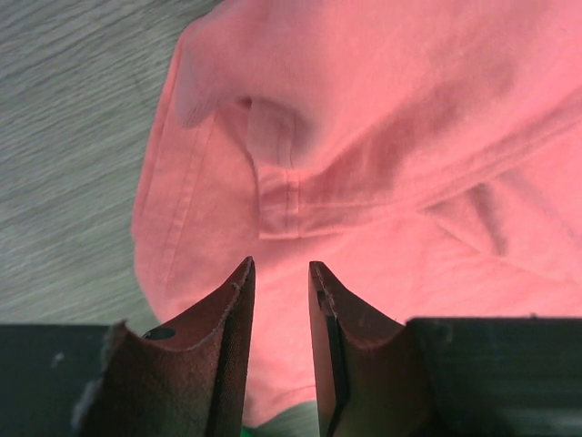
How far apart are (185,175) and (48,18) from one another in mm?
80

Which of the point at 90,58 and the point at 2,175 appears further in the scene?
the point at 2,175

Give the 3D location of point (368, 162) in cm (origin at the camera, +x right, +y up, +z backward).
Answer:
(3.7, 2.8, -17.0)

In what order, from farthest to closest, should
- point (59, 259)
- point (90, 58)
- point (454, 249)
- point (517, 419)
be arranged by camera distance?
point (454, 249) > point (59, 259) > point (90, 58) > point (517, 419)

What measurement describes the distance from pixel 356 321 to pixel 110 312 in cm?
18.7

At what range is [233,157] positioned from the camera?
17.3 cm

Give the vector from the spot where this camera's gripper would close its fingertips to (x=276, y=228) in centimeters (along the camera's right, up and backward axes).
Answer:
(-0.5, 1.4, -4.5)

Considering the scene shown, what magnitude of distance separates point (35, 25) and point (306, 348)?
226 mm

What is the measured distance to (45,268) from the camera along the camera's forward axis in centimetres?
19.6

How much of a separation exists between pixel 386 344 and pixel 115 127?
0.16 metres

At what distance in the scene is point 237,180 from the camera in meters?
0.18

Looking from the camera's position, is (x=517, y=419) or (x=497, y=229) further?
(x=497, y=229)

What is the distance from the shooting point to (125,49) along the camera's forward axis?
14.5 cm

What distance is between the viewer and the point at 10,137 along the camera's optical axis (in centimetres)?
15.9

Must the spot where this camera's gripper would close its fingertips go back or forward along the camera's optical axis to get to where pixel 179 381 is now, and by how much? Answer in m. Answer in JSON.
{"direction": "back", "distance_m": 0.099}

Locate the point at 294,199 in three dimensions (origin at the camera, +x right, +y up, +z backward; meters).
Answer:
(0.001, 0.011, -0.185)

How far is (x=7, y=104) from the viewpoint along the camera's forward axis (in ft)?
0.50

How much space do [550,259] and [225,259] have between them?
0.19 meters

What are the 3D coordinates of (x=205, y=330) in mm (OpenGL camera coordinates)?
(-18, -23, -76)

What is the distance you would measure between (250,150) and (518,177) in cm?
13.8

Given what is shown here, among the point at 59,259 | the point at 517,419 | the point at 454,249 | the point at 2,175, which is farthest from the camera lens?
the point at 454,249

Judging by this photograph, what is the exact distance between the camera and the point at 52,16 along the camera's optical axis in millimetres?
137

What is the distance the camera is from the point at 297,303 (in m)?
0.23

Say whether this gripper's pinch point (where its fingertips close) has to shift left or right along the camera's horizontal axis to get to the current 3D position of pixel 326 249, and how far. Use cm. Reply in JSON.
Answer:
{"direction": "right", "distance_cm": 2.3}

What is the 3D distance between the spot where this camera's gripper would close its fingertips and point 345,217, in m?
0.05

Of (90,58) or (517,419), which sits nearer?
(517,419)

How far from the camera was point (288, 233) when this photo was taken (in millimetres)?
197
